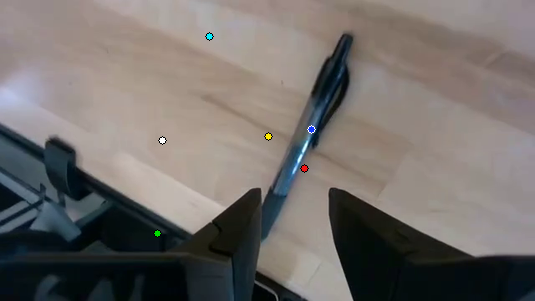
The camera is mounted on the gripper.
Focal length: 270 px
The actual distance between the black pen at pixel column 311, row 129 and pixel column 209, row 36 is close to 7 cm.
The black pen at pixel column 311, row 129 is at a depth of 13 cm.
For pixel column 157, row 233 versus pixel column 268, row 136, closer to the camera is pixel column 268, row 136.
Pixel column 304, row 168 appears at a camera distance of 15 cm.
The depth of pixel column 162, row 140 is 18 cm.
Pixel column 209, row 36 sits 13 cm from the camera.
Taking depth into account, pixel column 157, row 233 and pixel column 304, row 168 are 15 cm apart.
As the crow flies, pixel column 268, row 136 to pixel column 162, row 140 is 8 cm.
